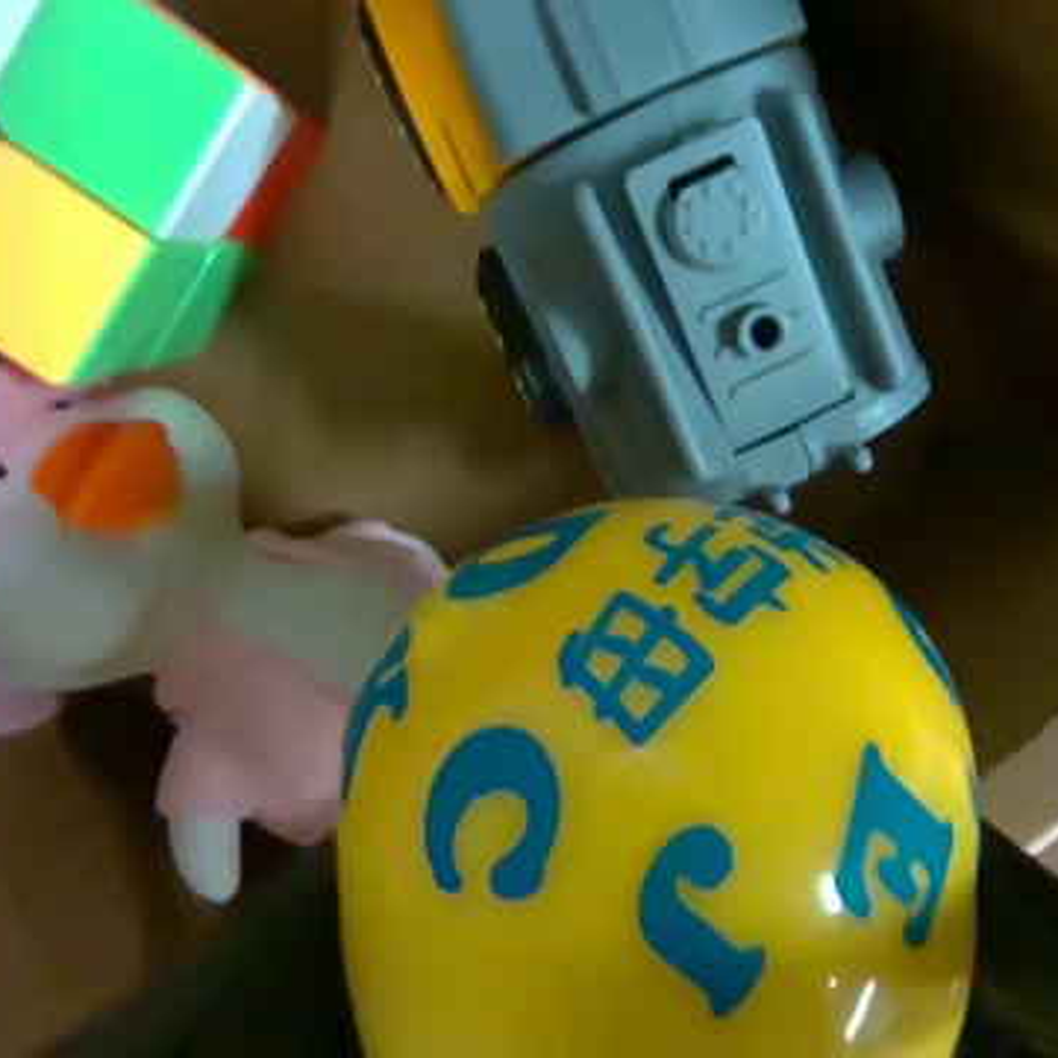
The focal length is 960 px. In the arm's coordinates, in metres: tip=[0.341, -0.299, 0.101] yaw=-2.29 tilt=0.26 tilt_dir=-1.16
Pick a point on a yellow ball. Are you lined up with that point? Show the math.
Yellow ball: pixel (653, 780)
Going straight down, the gripper lands at: (609, 580)
Offset right in the image: about -0.003 m
Offset up in the image: about 0.021 m (measured parallel to the ground, though from here the point appears below the landing spot)
Image right, in the arm's axes = (cos(yaw), sin(yaw)) = (cos(-2.29), sin(-2.29)) = (-0.659, -0.752)
Image up, in the arm's axes = (-sin(yaw), cos(yaw)) = (0.752, -0.659)
Move = offset right * image right + offset up * image up = -0.003 * (-0.659, -0.752) + 0.021 * (0.752, -0.659) = (0.018, -0.012) m
Target = tip + move = (0.341, -0.299) + (0.018, -0.012) = (0.359, -0.311) m
Length of the move = sqrt(0.018^2 + (-0.012)^2) = 0.022 m
Lined up (within 0.02 m)? 0.022 >= 0.02, so no
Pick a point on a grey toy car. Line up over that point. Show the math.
Grey toy car: pixel (683, 251)
Going straight down, the gripper lands at: (609, 580)
Offset right in the image: about 0.005 m
Offset up in the image: about 0.061 m
Image right, in the arm's axes = (cos(yaw), sin(yaw)) = (cos(-2.29), sin(-2.29)) = (-0.659, -0.752)
Image up, in the arm's axes = (-sin(yaw), cos(yaw)) = (0.752, -0.659)
Move = offset right * image right + offset up * image up = 0.005 * (-0.659, -0.752) + 0.061 * (0.752, -0.659) = (0.043, -0.044) m
Target = tip + move = (0.341, -0.299) + (0.043, -0.044) = (0.384, -0.343) m
Length of the move = sqrt(0.043^2 + (-0.044)^2) = 0.062 m
Lined up already (within 0.02 m)? 0.062 >= 0.02, so no
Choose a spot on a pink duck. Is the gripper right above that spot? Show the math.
Pink duck: pixel (51, 559)
Going straight down, the gripper lands at: (609, 580)
Offset right in the image: about -0.083 m
Offset up in the image: about 0.019 m
Image right, in the arm's axes = (cos(yaw), sin(yaw)) = (cos(-2.29), sin(-2.29)) = (-0.659, -0.752)
Image up, in the arm's axes = (-sin(yaw), cos(yaw)) = (0.752, -0.659)
Move = offset right * image right + offset up * image up = -0.083 * (-0.659, -0.752) + 0.019 * (0.752, -0.659) = (0.069, 0.050) m
Target = tip + move = (0.341, -0.299) + (0.069, 0.050) = (0.410, -0.249) m
Length of the move = sqrt(0.069^2 + 0.050^2) = 0.085 m
Lined up (within 0.02 m)? 0.085 >= 0.02, so no
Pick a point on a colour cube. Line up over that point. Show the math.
Colour cube: pixel (7, 148)
Going straight down, the gripper lands at: (609, 580)
Offset right in the image: about -0.079 m
Offset up in the image: about 0.073 m
Image right, in the arm's axes = (cos(yaw), sin(yaw)) = (cos(-2.29), sin(-2.29)) = (-0.659, -0.752)
Image up, in the arm's axes = (-sin(yaw), cos(yaw)) = (0.752, -0.659)
Move = offset right * image right + offset up * image up = -0.079 * (-0.659, -0.752) + 0.073 * (0.752, -0.659) = (0.107, 0.011) m
Target = tip + move = (0.341, -0.299) + (0.107, 0.011) = (0.448, -0.288) m
Length of the move = sqrt(0.107^2 + 0.011^2) = 0.108 m
Lined up already (within 0.02 m)? 0.108 >= 0.02, so no
